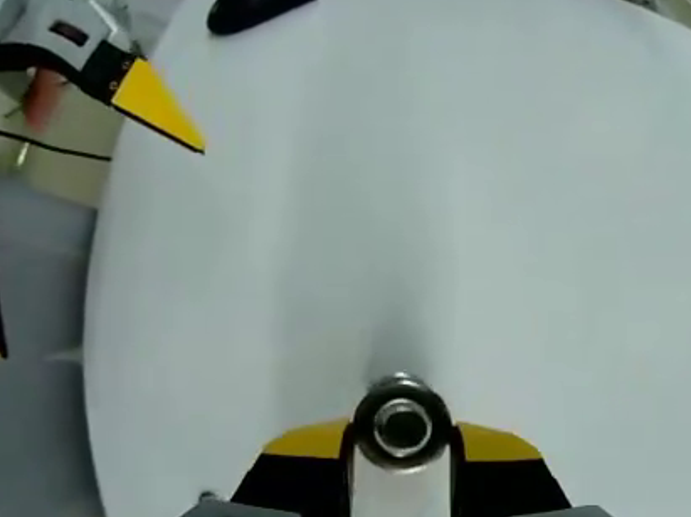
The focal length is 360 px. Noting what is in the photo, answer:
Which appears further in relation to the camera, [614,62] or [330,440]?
[614,62]

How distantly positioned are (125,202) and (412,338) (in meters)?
0.23

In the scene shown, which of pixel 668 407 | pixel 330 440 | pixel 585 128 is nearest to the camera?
pixel 330 440

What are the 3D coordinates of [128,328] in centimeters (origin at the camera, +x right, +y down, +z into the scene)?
(-15.1, 4.5, 21.0)

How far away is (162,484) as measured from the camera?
181 mm

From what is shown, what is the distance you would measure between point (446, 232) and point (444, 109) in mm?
91

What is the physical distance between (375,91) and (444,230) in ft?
0.37

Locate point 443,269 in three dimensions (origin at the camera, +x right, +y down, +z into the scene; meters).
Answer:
(0.055, 0.006, 0.197)

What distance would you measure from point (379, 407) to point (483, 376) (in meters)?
0.09

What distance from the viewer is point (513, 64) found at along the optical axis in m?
0.23

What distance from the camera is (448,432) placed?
0.12 m

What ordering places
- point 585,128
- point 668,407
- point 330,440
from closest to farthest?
point 330,440 < point 668,407 < point 585,128

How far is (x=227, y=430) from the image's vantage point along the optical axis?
0.19 metres

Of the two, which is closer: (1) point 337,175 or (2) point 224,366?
(2) point 224,366

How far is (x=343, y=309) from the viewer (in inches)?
7.77

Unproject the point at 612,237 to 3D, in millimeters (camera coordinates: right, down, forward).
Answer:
(175, -16, 188)

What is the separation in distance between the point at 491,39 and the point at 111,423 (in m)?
0.42

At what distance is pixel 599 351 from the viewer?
0.17 meters

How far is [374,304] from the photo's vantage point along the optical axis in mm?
196

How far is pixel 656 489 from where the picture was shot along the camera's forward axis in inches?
5.37

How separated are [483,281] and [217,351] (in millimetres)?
161

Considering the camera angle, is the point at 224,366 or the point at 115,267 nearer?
the point at 224,366

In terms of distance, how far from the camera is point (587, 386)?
0.550 feet
